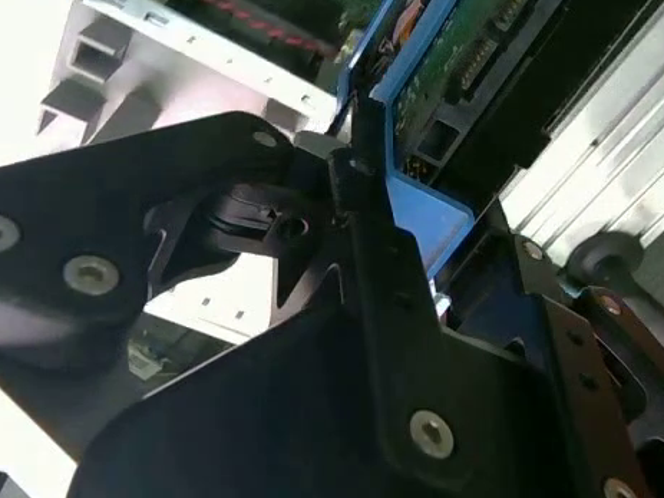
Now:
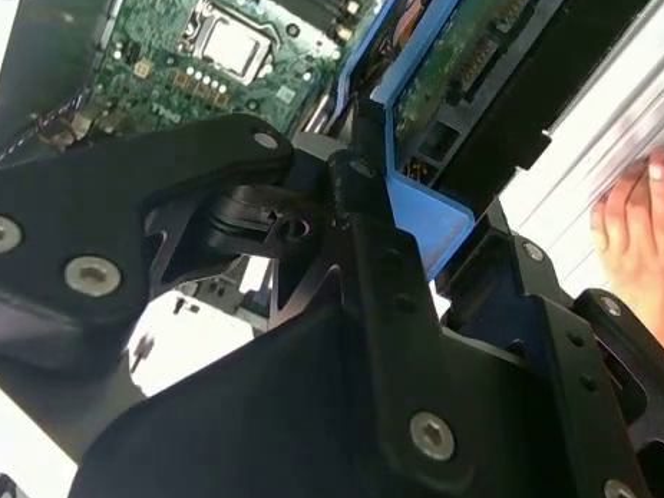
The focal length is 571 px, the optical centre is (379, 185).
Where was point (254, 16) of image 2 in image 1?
out of view
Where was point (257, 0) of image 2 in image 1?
out of view
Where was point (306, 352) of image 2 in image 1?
on the gripper
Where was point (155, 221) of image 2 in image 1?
on the gripper
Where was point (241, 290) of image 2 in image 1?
hidden
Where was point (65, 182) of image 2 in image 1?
on the gripper
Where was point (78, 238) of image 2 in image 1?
on the gripper
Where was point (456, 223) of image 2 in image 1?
moved
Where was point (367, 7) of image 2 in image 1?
out of view
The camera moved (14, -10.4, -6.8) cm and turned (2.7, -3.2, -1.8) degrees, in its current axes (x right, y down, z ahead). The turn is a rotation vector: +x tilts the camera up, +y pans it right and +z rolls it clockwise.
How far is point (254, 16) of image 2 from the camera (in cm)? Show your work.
Same point in image 1: out of view, so can't triangulate
Estimated depth ≈ 44.7 cm
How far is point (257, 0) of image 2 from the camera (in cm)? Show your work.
Same point in image 1: out of view, so can't triangulate
Estimated depth ≈ 43.7 cm
